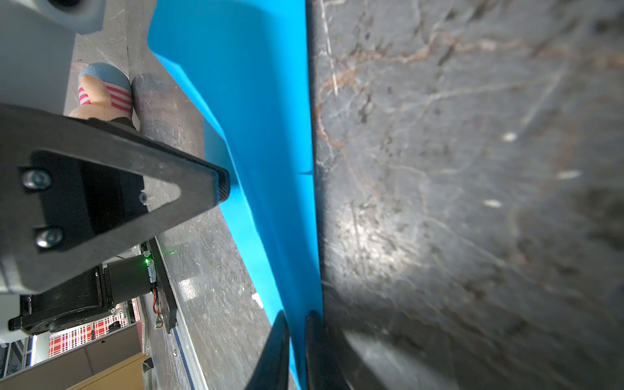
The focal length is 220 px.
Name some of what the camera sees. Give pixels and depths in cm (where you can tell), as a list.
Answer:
- paper (263, 135)
- striped plush toy (101, 94): 34.1 cm

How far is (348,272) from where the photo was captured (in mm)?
79

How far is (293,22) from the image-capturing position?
3.09 inches

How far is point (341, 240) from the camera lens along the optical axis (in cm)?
8.0

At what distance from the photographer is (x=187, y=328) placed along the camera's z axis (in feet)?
0.917

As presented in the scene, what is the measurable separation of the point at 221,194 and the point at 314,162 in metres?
0.059

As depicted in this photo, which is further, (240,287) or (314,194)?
(240,287)

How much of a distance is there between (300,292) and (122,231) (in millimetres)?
80

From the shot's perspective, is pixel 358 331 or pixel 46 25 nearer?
pixel 358 331

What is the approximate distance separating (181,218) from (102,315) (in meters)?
0.356

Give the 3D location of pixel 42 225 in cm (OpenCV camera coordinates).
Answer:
(-9.8, 1.1, 8.4)

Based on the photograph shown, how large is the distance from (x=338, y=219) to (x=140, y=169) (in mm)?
83

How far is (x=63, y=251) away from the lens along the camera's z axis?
0.087 m

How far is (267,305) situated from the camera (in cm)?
11.5

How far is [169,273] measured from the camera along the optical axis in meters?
0.325

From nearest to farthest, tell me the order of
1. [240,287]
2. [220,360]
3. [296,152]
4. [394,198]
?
[394,198] → [296,152] → [240,287] → [220,360]

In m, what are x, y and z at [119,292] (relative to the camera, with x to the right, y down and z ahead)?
(-0.273, 0.138, 0.333)

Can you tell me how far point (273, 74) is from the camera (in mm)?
84
